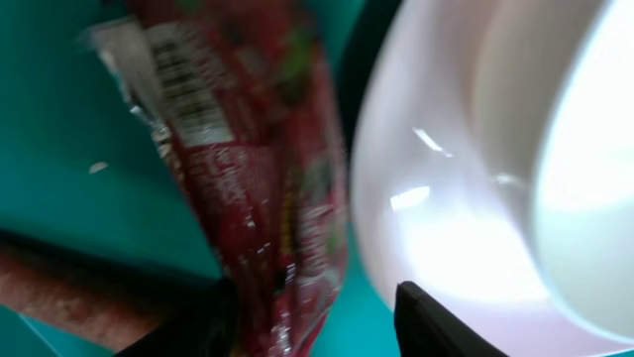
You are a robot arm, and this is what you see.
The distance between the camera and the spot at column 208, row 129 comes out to 77 mm.
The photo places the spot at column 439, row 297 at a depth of 133 mm.
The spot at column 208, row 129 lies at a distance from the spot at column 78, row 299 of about 81 mm.
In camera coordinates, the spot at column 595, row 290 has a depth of 131 mm.
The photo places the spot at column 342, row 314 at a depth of 145 mm.
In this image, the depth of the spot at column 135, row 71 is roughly 74 mm.
